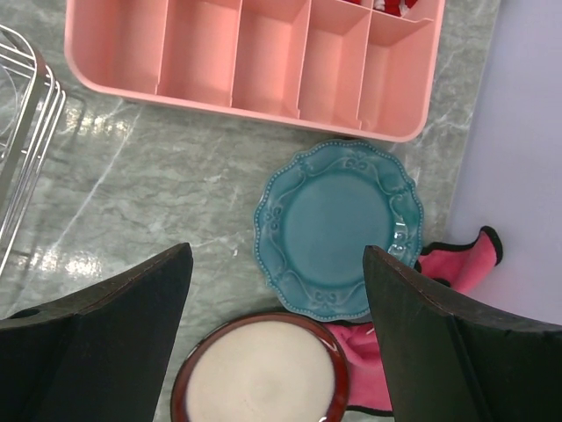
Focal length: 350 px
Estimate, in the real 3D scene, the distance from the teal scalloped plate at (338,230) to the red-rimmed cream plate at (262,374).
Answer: 18.6 centimeters
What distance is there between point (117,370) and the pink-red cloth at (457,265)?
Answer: 42.2 centimeters
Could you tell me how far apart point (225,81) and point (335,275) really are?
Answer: 24.7 centimeters
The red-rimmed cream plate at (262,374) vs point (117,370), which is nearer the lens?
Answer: point (117,370)
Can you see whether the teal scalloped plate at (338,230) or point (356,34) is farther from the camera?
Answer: the teal scalloped plate at (338,230)
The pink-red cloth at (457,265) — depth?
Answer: 42.4 centimeters
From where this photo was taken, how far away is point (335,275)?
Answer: 40.5 centimeters
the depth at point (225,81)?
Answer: 35.4 centimeters
